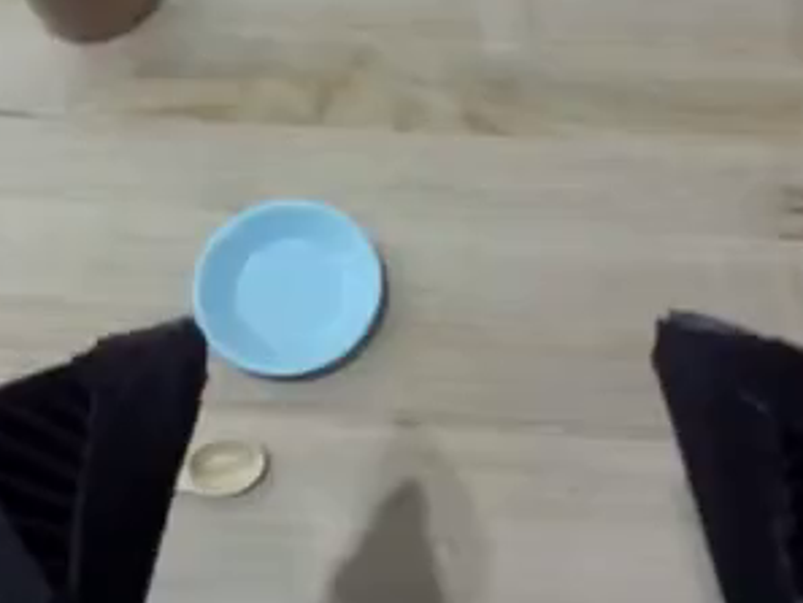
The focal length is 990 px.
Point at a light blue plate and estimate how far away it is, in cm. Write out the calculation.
Location: (287, 271)
Edge pixels: (196, 289), (382, 289)
Apparent size = 382 − 196 = 186 px
Physical size ≈ 7.8 cm
Depth = focal length × physical size ÷ apparent size = 990 × 7.8 ÷ 186 = 41.5 cm
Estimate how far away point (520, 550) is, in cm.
37.7
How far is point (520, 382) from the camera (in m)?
0.40
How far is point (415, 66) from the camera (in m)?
0.46
